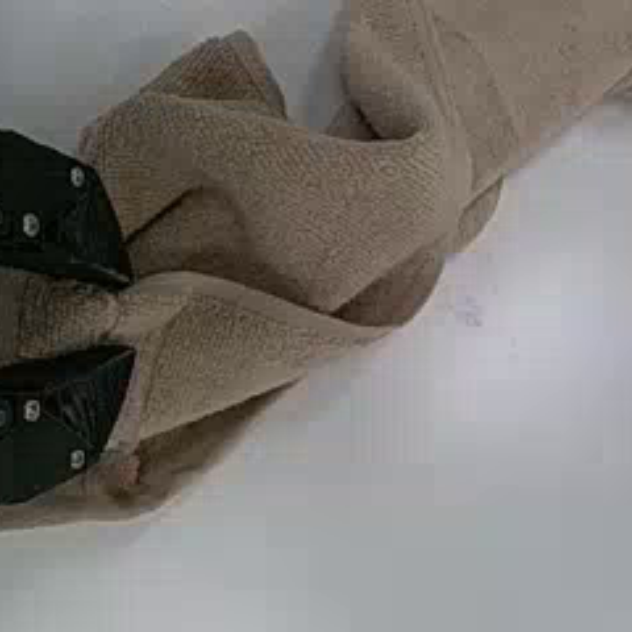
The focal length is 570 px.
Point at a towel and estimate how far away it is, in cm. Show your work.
Position in the image: (296, 227)
Edge pixels: (217, 41), (389, 331)
Span in pixels = √((389 - 217)² + (331 - 41)²) = 337 px
Physical span ≈ 14.0 cm
Depth = focal length × physical span / span in pixels = 570 × 14.0 / 337 = 23.7 cm
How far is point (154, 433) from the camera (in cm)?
22.2
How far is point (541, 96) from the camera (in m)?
0.31
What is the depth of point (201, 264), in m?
0.23
